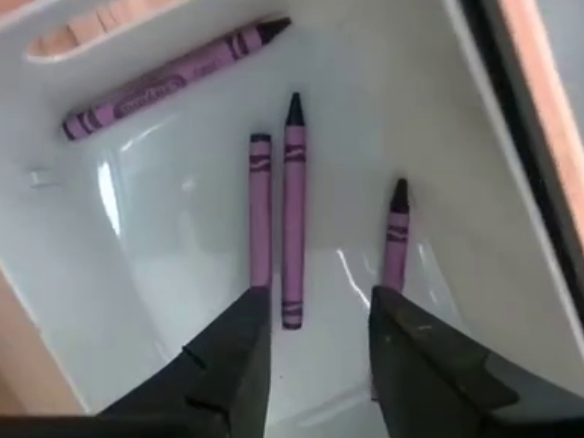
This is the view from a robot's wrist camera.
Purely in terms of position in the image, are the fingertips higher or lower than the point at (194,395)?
higher
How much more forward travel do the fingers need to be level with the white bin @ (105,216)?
8.6 cm
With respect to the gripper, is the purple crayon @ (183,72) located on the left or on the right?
left
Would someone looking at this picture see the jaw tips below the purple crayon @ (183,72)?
yes
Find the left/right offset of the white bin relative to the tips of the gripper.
8.0 cm left
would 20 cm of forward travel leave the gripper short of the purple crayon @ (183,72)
no
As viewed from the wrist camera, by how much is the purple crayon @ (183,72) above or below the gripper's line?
4.7 cm up
